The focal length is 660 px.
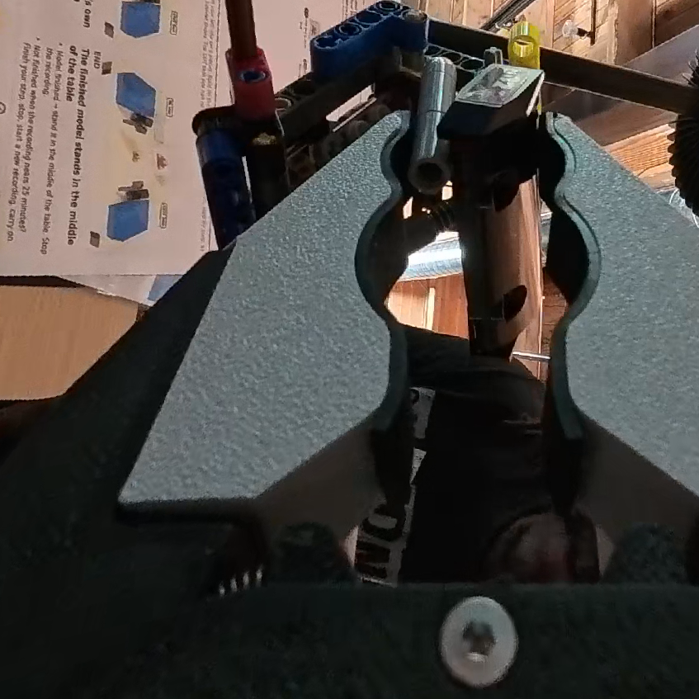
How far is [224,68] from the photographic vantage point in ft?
1.551

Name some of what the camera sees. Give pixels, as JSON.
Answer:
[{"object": "brick-built model", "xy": [371, 96]}]

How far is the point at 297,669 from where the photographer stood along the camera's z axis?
0.057m

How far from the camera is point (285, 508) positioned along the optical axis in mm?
72

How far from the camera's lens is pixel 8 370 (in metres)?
0.419

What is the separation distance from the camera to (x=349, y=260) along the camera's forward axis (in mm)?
93

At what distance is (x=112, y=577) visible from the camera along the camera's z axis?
6.9cm

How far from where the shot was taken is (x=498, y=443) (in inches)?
16.83
